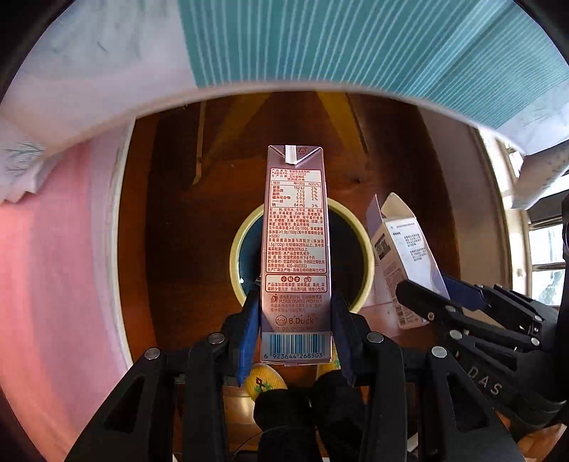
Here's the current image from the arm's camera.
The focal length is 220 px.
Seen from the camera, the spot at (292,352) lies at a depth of 9.9 centimeters.
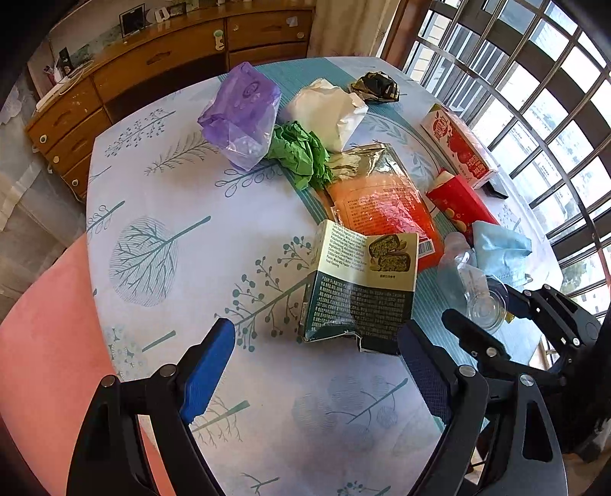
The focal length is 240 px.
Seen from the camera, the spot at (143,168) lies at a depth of 21.9 centimeters.
